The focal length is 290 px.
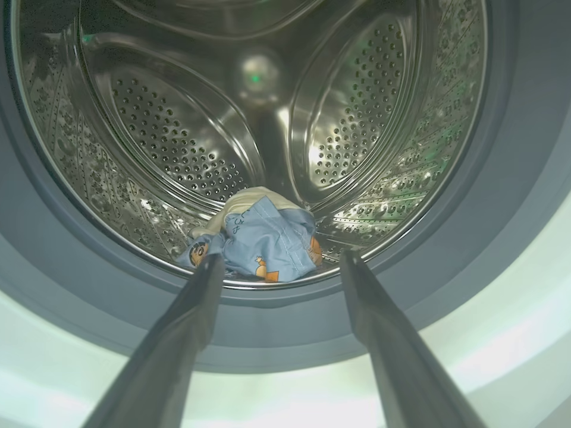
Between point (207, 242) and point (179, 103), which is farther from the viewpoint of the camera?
point (179, 103)

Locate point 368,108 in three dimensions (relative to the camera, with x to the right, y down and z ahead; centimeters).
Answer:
(12.3, -15.7, 42.2)

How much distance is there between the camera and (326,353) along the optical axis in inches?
7.83

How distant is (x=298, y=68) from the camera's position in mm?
396

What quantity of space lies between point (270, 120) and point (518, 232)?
1.153 ft

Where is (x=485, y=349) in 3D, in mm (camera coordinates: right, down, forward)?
(149, 102, 211)

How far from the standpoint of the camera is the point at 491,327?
0.205 m

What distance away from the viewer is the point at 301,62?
392 mm

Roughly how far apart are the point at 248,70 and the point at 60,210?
0.313m

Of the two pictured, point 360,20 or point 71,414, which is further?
point 360,20

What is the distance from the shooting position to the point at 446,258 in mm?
186

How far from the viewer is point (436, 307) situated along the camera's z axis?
185mm

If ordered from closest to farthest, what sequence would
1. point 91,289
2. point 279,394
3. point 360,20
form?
point 91,289
point 279,394
point 360,20

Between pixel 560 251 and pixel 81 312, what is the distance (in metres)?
0.285

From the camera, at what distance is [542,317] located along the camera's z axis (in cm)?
19.4

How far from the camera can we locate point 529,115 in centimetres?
14.5

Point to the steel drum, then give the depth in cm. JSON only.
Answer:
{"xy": [195, 131], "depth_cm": 42.3}

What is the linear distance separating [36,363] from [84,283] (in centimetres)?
6.2
